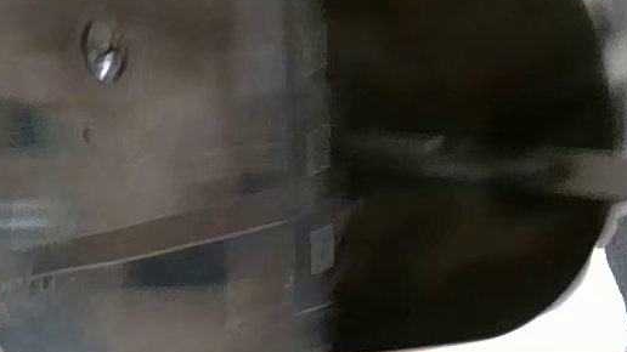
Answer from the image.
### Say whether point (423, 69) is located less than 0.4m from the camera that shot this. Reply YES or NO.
YES

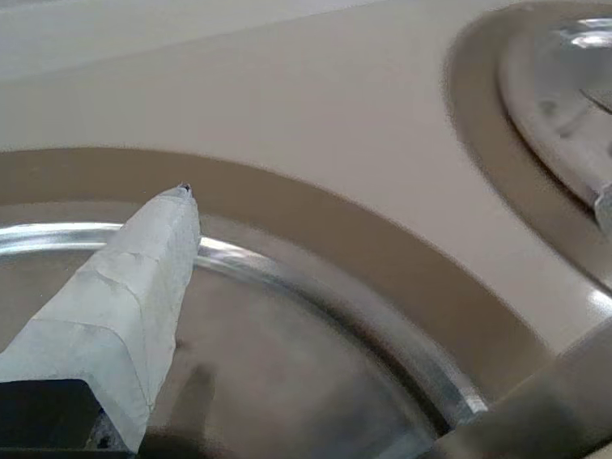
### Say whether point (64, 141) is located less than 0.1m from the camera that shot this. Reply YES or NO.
NO

